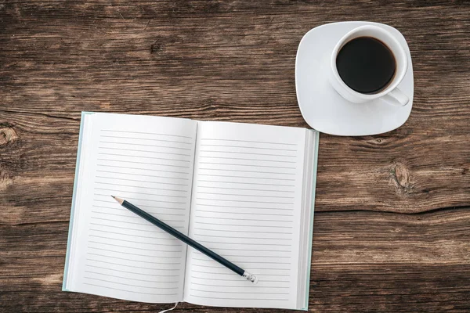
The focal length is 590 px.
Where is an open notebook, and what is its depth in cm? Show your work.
Position in the image: (195, 201)
Endpoints: (73, 206), (312, 215)
Size in the image = sqrt((312 - 73)**2 + (215 - 206)**2) = 239 px
True size ~ 27.7 cm
Distance from the camera = focal length * true size / size in the image = 590 * 27.7 / 239 = 68.4 cm
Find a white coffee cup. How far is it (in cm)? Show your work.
Position in the image: (396, 79)
Endpoints: (352, 30), (395, 105)
Size in the image = sqrt((395 - 352)**2 + (105 - 30)**2) = 86 px
True size ~ 9.3 cm
Distance from the camera = focal length * true size / size in the image = 590 * 9.3 / 86 = 63.8 cm
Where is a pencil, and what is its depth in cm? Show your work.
Position in the image: (186, 239)
Endpoints: (111, 196), (257, 282)
Size in the image = sqrt((257 - 111)**2 + (282 - 196)**2) = 169 px
True size ~ 19.1 cm
Distance from the camera = focal length * true size / size in the image = 590 * 19.1 / 169 = 66.7 cm
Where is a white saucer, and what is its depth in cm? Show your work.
Position in the image: (333, 103)
Endpoints: (298, 45), (386, 131)
Size in the image = sqrt((386 - 298)**2 + (131 - 45)**2) = 123 px
True size ~ 14.1 cm
Distance from the camera = focal length * true size / size in the image = 590 * 14.1 / 123 = 67.6 cm
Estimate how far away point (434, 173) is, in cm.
69.8
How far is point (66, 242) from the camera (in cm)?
69.9
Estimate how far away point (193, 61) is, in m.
0.706
